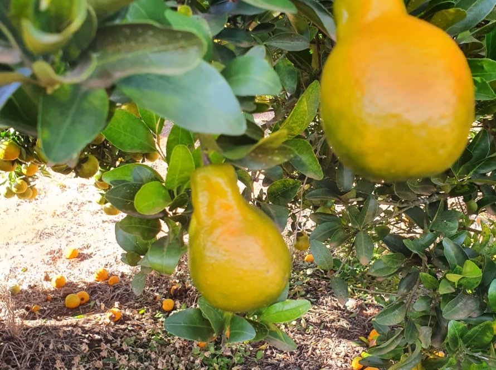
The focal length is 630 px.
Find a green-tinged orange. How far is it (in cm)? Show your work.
Position in the image: (233, 244)
Edge pixels: (204, 166), (256, 308)
Span in the image = √((256 - 204)² + (308 - 166)²) = 151 px
Real span ≈ 10.3 cm
Distance = focal length × real span / span in the image = 630 × 10.3 / 151 = 43.0 cm
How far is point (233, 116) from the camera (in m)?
0.341
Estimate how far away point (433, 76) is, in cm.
36.1
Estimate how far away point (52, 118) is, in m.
0.339
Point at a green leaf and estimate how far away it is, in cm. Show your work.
Position in the image: (189, 100)
Edge pixels: (120, 81), (243, 117)
Span in the image = √((243 - 120)² + (117 - 81)²) = 128 px
Real span ≈ 7.1 cm
Distance = focal length × real span / span in the image = 630 × 7.1 / 128 = 34.9 cm
